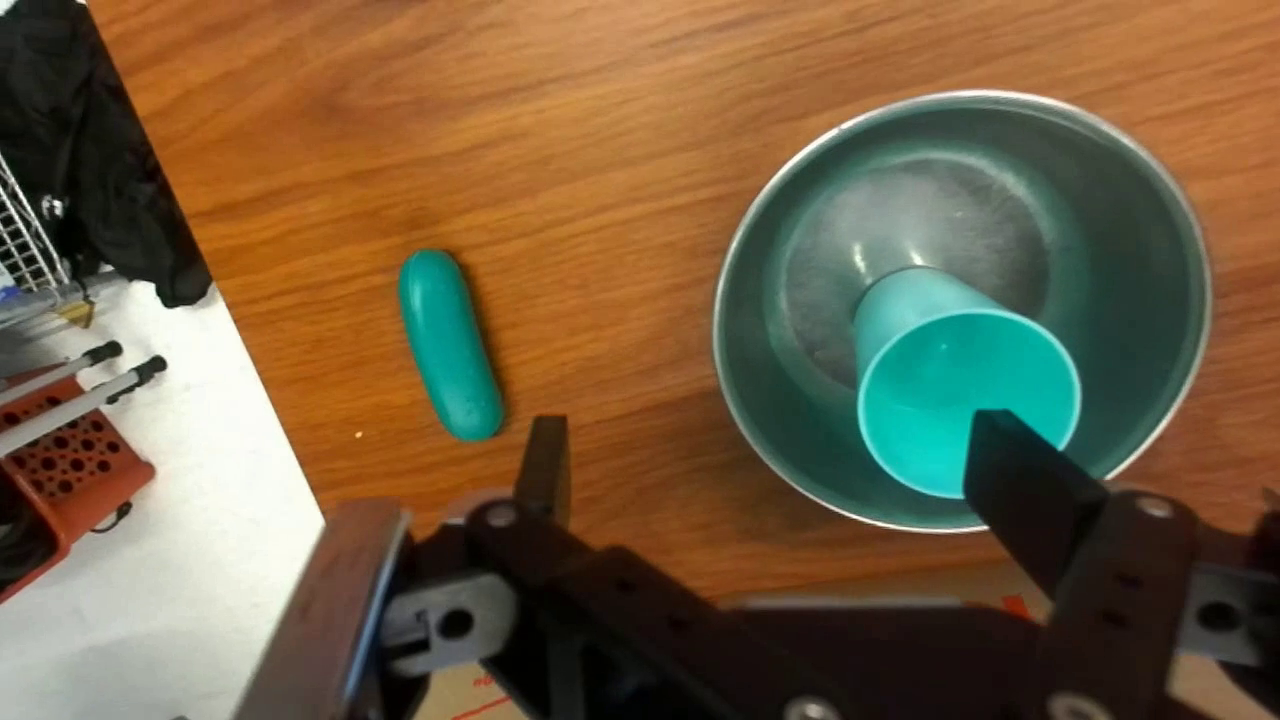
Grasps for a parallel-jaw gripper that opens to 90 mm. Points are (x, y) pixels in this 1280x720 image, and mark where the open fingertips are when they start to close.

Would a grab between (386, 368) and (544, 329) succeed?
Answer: Yes

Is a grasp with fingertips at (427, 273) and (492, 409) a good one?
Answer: No

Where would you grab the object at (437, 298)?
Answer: [[407, 353], [516, 333]]

